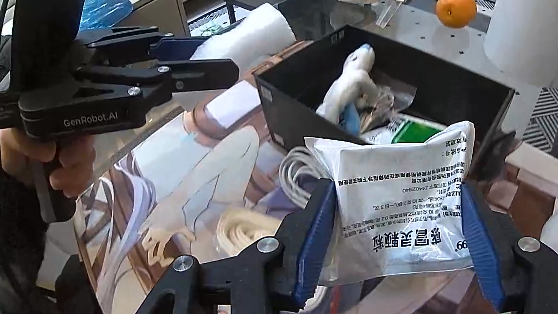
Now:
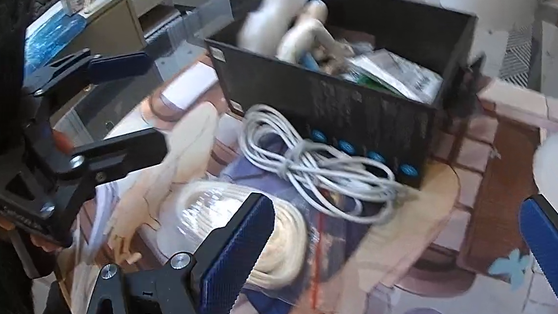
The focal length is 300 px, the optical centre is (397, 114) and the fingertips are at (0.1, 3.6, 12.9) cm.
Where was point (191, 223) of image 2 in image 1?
[229, 247]
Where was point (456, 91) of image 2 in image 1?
[488, 157]
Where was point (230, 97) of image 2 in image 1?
[273, 129]
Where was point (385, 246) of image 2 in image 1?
[396, 291]
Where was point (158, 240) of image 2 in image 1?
[193, 251]
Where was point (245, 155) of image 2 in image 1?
[283, 188]
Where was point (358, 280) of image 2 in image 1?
out of view
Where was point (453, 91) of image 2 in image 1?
[484, 157]
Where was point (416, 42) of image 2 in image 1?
[455, 102]
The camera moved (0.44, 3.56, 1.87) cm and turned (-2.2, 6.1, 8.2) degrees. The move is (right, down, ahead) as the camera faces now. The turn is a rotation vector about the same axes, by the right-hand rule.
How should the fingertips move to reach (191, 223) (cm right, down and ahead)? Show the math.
Same point in image 1: (229, 247)
Lens distortion: too large to triangulate
Depth ≈ 13.6 cm
Right of the camera ≈ -12.0 cm
Down from the camera ≈ 6.4 cm
Offset = (right, down, depth) − fingertips = (-12.0, 6.4, 13.6) − (0.1, 3.6, 12.9) = (-12.1, 2.8, 0.7) cm
If I closed now, would that point be between the fingertips? no
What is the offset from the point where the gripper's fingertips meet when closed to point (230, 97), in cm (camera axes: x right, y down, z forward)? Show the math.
Same point in image 1: (273, 129)
Lens distortion: too large to triangulate
Depth ≈ 21.7 cm
Right of the camera ≈ -13.6 cm
Down from the camera ≈ -1.4 cm
Offset = (right, down, depth) − fingertips = (-13.6, -1.4, 21.7) − (0.1, 3.6, 12.9) = (-13.7, -5.0, 8.8) cm
If I closed now, would that point be between the fingertips? no
